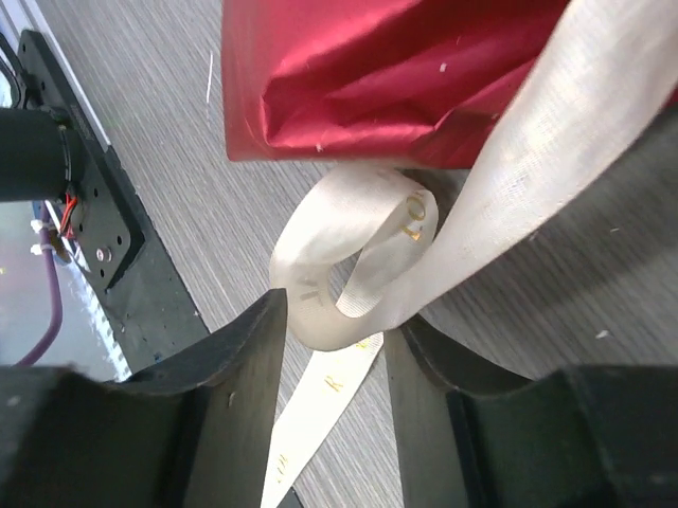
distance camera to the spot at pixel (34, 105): 31.8 centimetres
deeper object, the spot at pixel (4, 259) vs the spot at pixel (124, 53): The spot at pixel (4, 259)
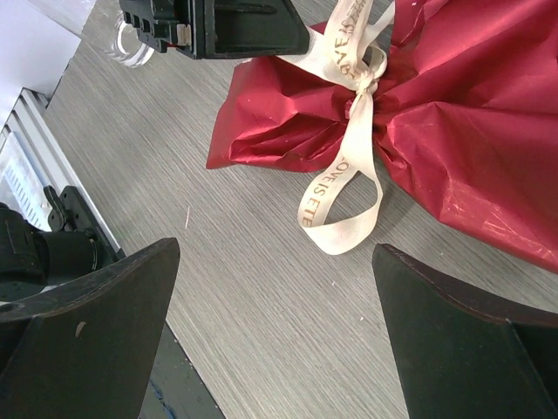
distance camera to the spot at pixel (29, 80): 53.1 centimetres
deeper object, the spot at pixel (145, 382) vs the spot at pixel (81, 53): The spot at pixel (81, 53)
